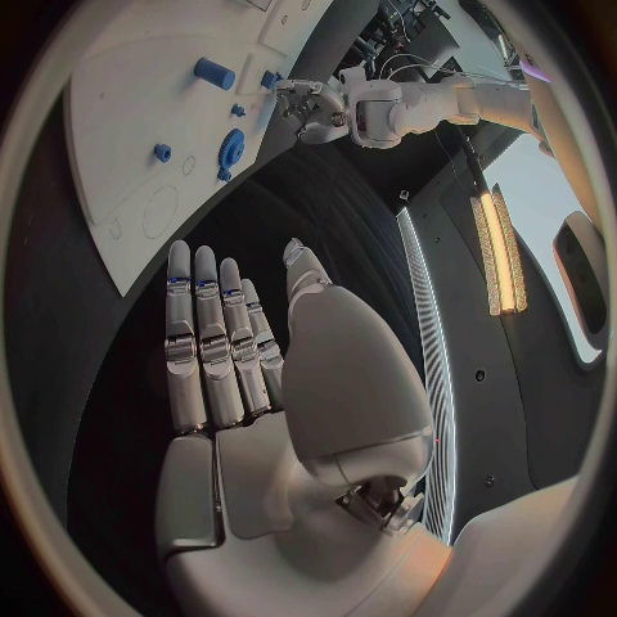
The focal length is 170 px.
In this image, the depth of the surface at (151, 237) is roughly 20.0 centimeters.
